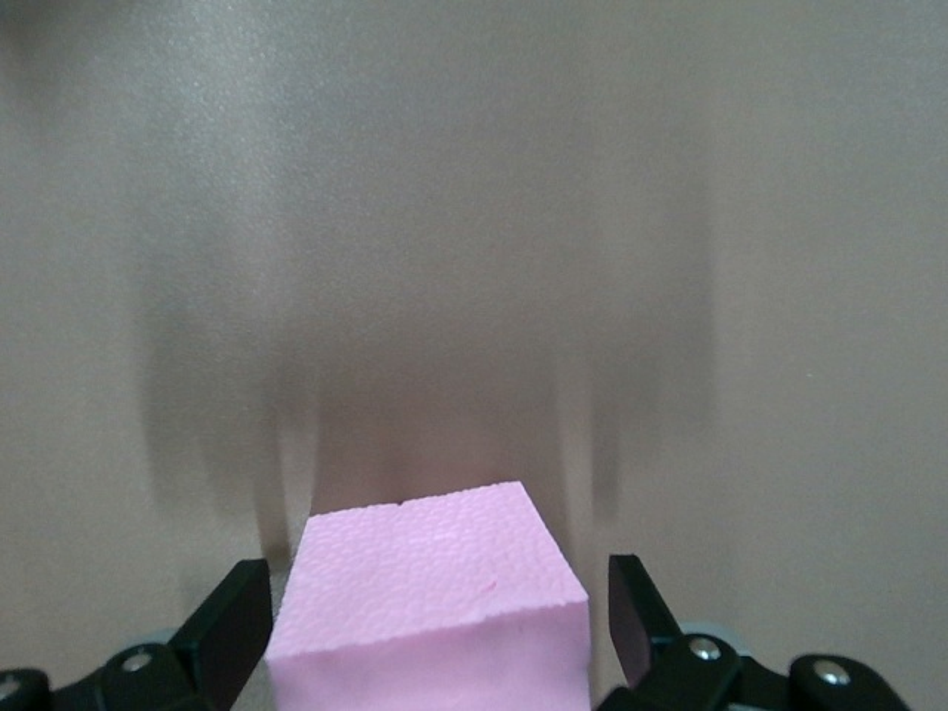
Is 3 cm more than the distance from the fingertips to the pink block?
No
